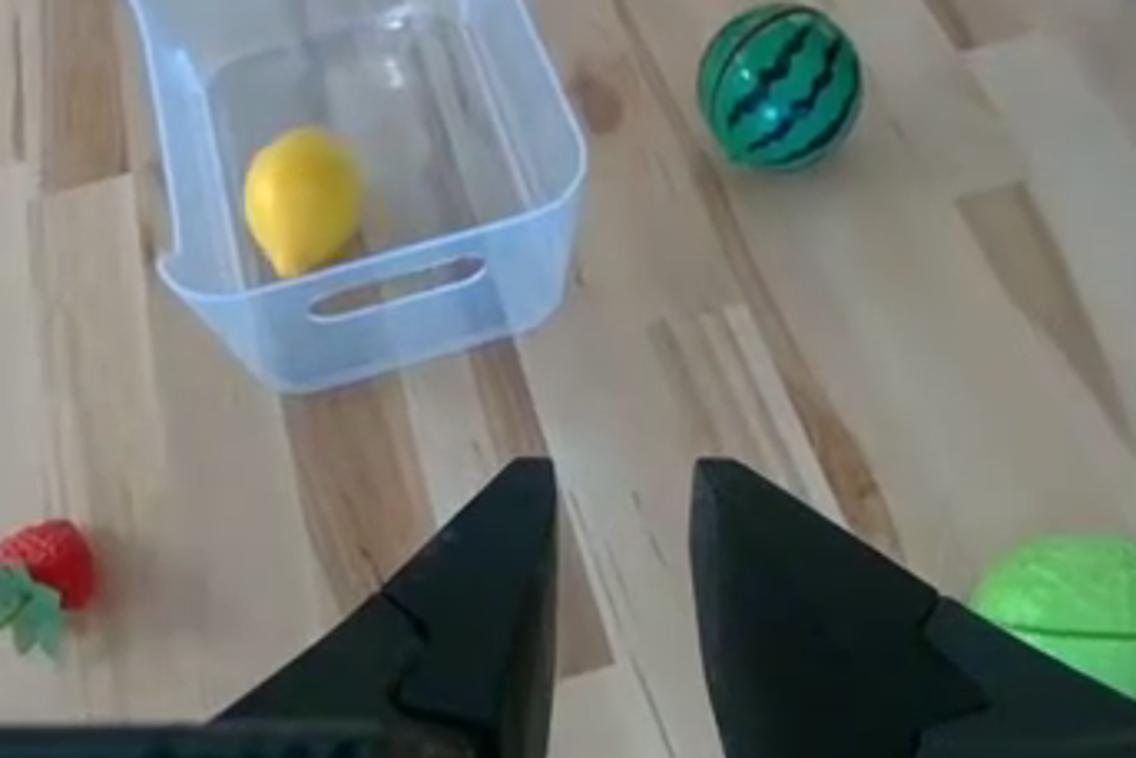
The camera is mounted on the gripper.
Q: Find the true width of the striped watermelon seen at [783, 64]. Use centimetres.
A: About 5.9 cm.
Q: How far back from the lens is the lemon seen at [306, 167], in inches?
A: About 15.5 in.
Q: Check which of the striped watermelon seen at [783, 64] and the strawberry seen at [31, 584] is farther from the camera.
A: The striped watermelon.
